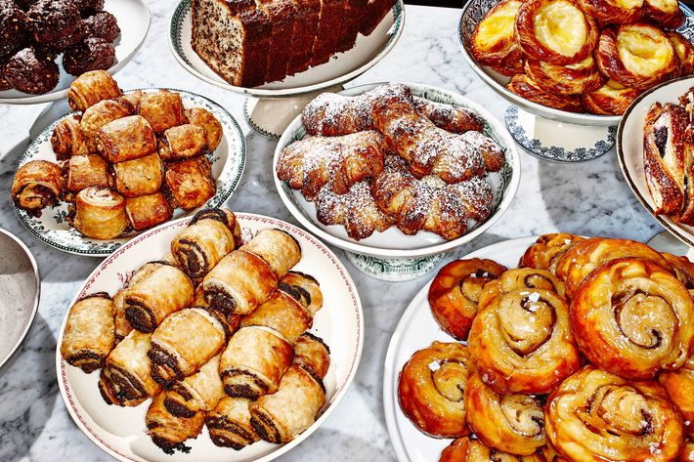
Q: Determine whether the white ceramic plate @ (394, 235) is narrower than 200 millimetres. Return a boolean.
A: False
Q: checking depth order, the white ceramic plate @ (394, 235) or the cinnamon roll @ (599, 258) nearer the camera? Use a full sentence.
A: Comparing how far the white ceramic plate @ (394, 235) and the cinnamon roll @ (599, 258) are from the camera, the nearer is the cinnamon roll.
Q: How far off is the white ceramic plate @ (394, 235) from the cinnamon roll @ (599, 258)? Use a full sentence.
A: The cinnamon roll @ (599, 258) and the white ceramic plate @ (394, 235) are 275 millimetres apart.
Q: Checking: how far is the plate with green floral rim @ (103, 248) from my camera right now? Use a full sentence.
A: Relative to the camera, the plate with green floral rim @ (103, 248) sits at a depth of 957 millimetres.
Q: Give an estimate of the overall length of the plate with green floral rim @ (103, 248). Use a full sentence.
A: From one end to the other, the plate with green floral rim @ (103, 248) is roughly 288 millimetres.
